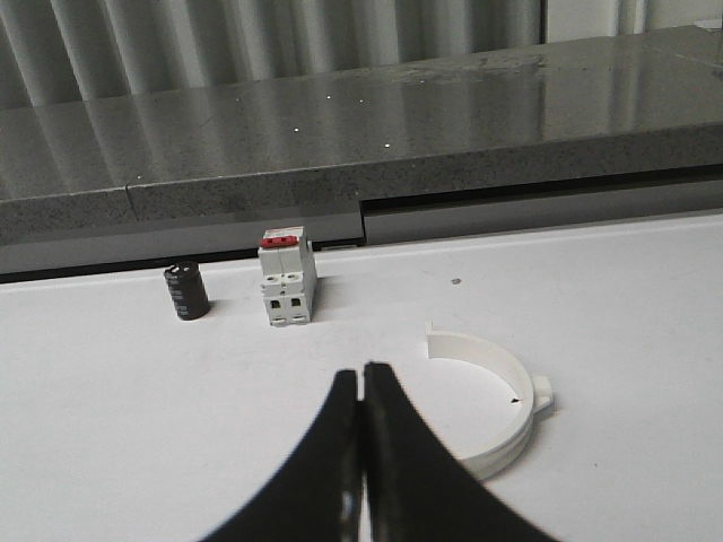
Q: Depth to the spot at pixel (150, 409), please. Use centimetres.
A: 40.6
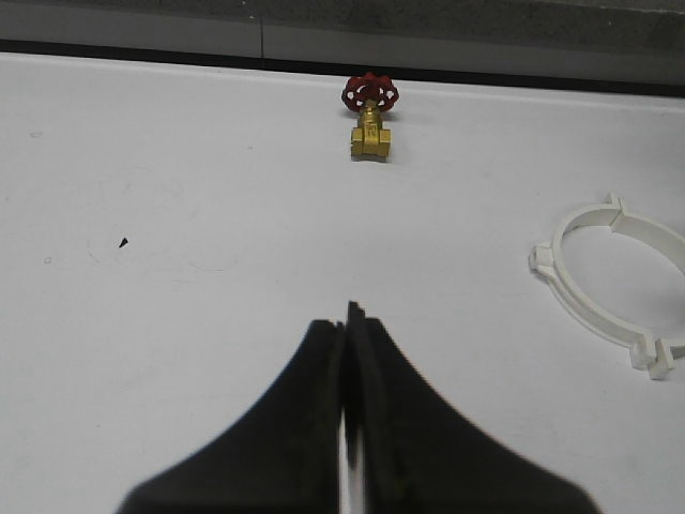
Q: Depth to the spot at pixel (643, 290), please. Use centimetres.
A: 40.6
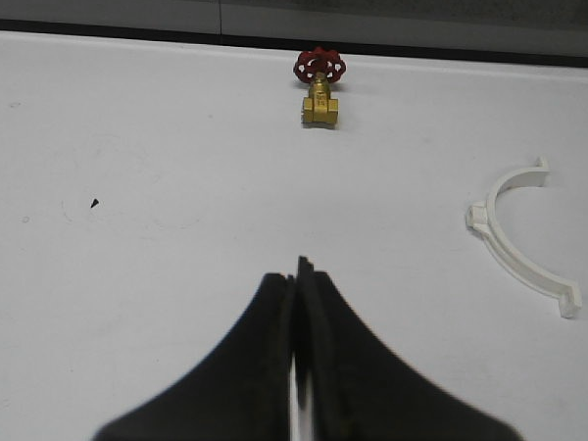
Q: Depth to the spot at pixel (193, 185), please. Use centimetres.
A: 41.3
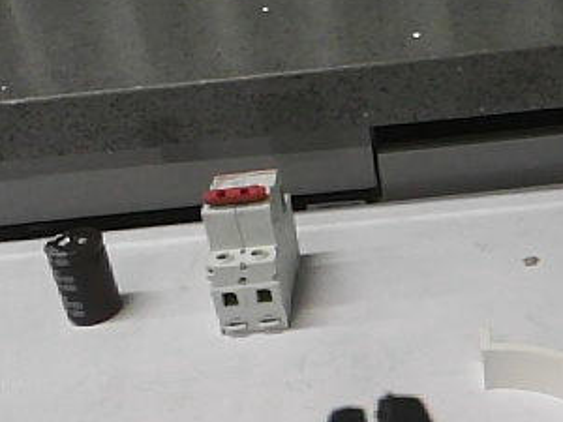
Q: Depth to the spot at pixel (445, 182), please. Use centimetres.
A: 58.3
